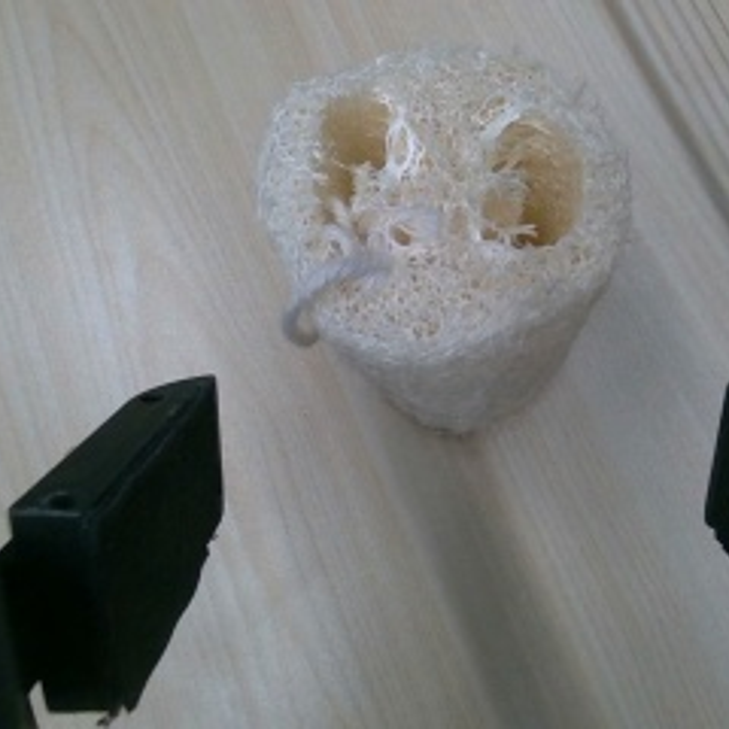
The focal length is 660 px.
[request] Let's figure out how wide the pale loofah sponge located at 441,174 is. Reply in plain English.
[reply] About 6.1 centimetres across.
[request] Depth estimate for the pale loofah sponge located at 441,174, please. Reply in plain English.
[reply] It's 10.9 centimetres away.
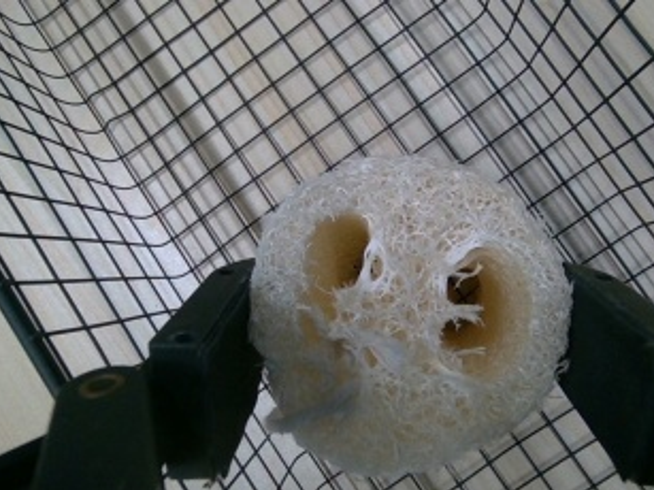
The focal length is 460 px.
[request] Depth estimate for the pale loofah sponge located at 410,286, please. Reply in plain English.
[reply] It's 7.8 centimetres away.
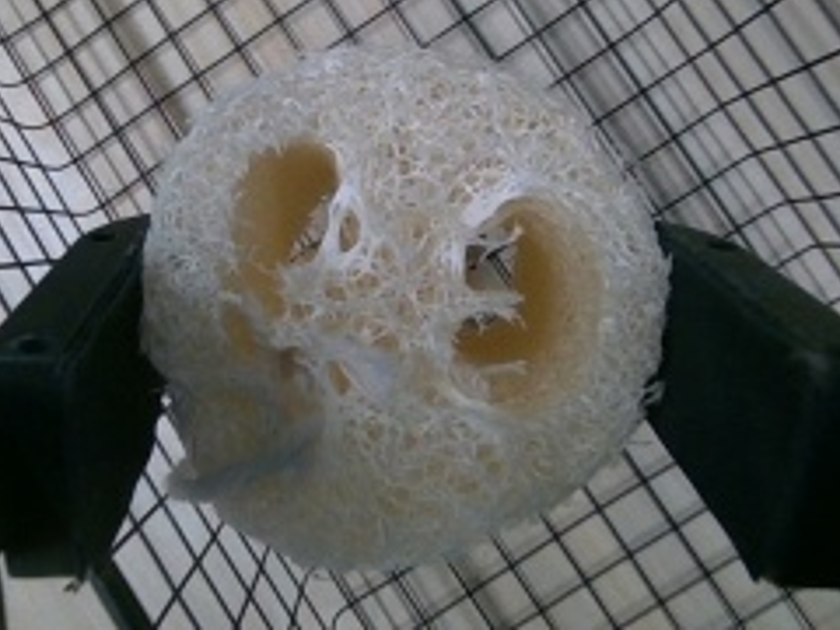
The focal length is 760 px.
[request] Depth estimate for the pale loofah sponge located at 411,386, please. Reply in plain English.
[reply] It's 7.7 centimetres away.
